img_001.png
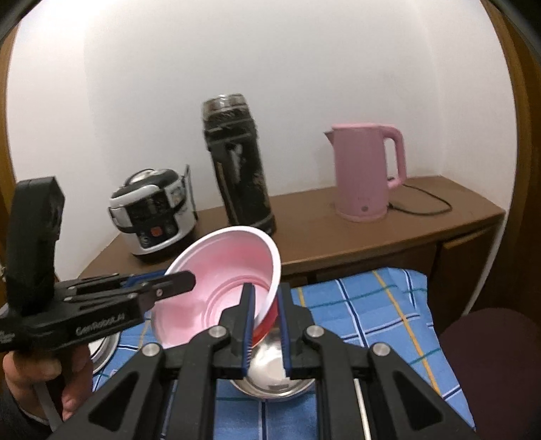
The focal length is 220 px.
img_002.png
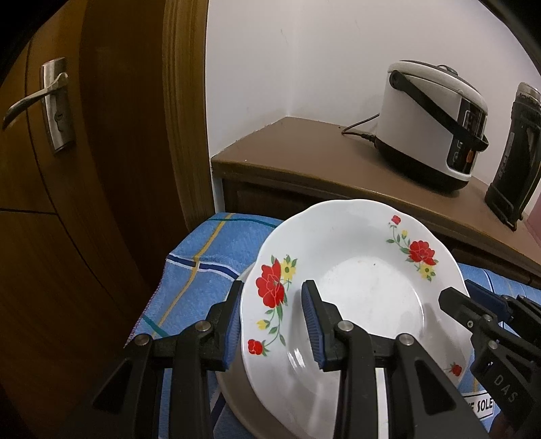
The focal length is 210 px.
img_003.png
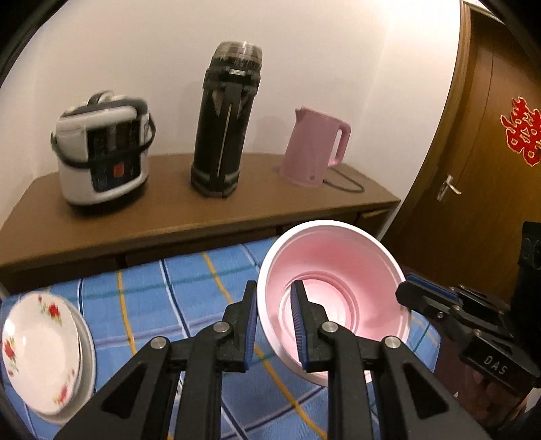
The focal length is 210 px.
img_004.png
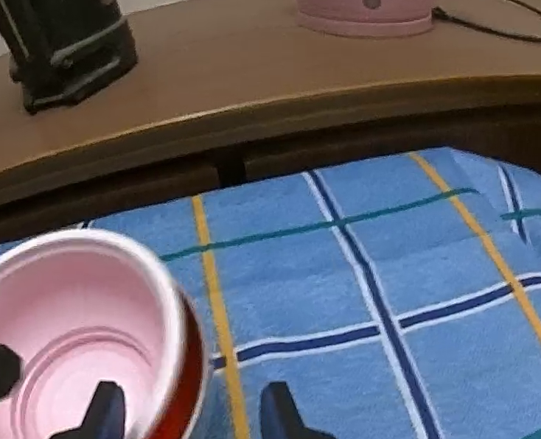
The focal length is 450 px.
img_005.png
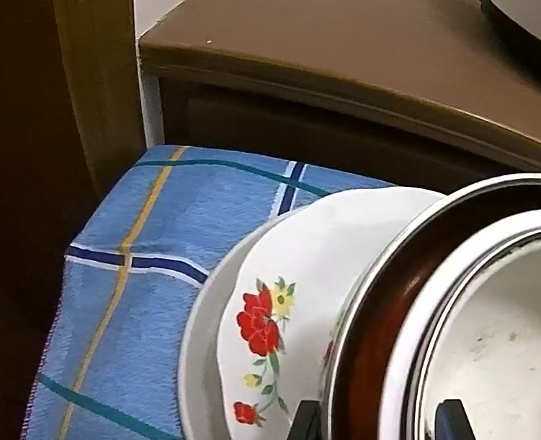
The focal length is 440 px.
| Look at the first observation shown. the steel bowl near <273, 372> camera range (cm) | 23.4 |
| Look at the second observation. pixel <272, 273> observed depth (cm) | 11.9 |
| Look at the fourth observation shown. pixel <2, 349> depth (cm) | 11.9 |
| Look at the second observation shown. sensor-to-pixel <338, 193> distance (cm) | 24.5 |
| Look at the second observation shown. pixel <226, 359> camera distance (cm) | 6.8 |
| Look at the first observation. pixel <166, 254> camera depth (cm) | 50.3 |
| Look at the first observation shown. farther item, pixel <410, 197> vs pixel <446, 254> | pixel <410, 197> |
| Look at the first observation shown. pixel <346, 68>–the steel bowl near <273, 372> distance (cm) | 86.3 |
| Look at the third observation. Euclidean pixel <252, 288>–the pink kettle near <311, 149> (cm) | 52.0 |
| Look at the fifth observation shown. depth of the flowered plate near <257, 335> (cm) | 16.7 |
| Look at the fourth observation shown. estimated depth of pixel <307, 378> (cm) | 19.3 |
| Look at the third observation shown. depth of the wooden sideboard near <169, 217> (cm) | 34.7 |
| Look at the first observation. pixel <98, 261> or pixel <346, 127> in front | pixel <346, 127> |
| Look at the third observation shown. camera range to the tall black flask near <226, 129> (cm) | 33.4 |
